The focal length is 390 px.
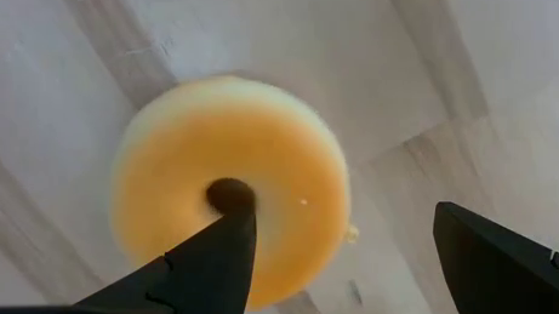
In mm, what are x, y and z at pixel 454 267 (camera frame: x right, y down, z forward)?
(42, 27, 91)

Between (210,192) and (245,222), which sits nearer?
(245,222)

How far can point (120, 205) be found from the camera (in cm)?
14.4

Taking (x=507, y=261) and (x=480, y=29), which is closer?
(x=507, y=261)

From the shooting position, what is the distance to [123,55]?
0.494ft

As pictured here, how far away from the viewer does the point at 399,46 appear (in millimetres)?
146

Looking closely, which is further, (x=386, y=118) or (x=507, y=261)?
(x=386, y=118)

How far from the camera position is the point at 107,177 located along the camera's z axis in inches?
6.46

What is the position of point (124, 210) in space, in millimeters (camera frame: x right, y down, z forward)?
(-54, 19, 144)

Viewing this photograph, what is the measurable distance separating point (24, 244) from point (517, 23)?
21.6 centimetres

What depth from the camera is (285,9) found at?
14.4cm

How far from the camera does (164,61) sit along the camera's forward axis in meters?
0.151

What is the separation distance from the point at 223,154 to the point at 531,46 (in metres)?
0.124

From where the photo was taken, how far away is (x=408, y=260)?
17.0 cm

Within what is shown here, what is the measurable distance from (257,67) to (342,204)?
2.38 inches

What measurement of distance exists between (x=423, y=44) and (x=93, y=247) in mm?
157

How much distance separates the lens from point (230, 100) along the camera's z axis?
133mm

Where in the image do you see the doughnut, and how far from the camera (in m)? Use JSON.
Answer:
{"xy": [229, 186], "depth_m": 0.142}
